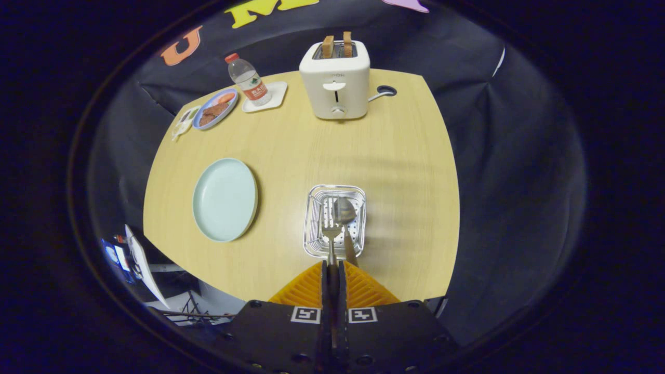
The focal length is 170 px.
How far from the camera would you say the plate at (225, 199) is in cm?

32.5

I need to know which of the surface at (471, 203) and the surface at (291, 157) is farther from the camera.

surface at (471, 203)

Depth to the surface at (370, 258), please. Answer in cm.

27.2

